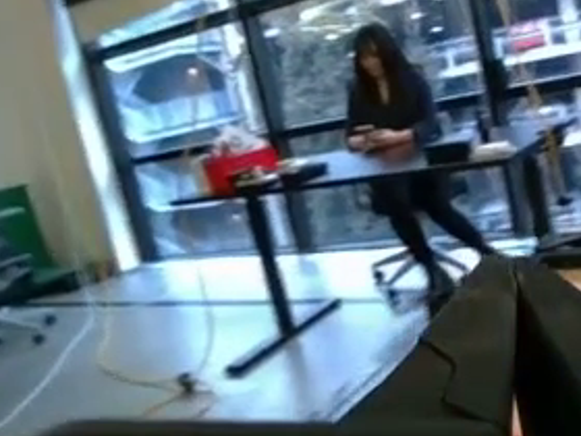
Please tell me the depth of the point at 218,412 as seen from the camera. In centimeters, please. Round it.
236 cm
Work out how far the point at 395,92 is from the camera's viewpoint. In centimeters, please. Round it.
267 cm
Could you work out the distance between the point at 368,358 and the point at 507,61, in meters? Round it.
1.49 m
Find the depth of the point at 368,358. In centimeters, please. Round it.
239 cm
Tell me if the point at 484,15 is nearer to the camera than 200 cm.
no
